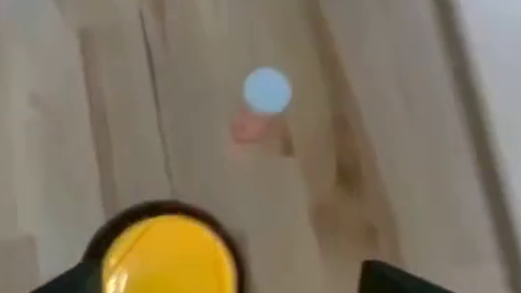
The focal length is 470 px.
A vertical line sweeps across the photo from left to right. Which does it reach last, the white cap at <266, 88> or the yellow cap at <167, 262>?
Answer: the white cap
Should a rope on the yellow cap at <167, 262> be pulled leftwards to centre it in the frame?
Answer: no
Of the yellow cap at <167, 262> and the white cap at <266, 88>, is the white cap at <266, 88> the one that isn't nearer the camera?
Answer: yes
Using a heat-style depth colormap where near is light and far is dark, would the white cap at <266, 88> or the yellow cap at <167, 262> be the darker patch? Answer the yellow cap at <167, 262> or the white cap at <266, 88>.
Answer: the white cap
